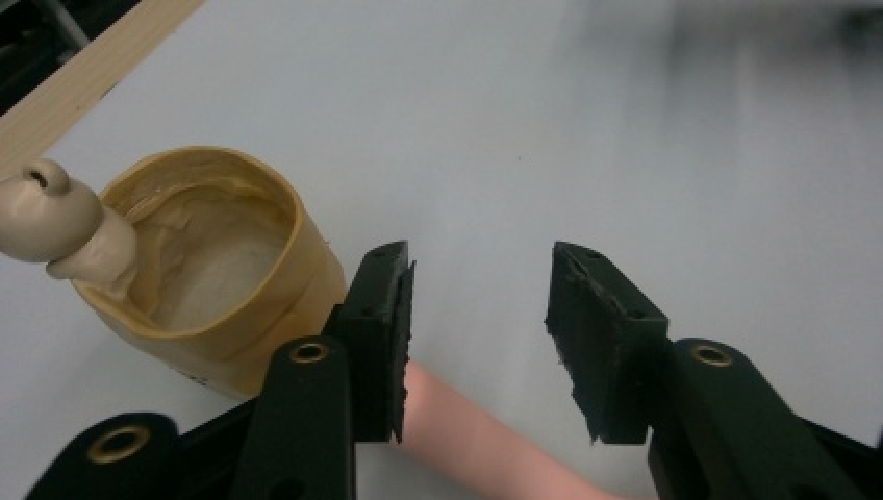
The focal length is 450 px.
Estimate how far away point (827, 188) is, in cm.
23.1
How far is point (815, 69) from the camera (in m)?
0.279
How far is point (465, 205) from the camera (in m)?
0.239
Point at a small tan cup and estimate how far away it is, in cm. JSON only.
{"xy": [271, 286], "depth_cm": 13.0}
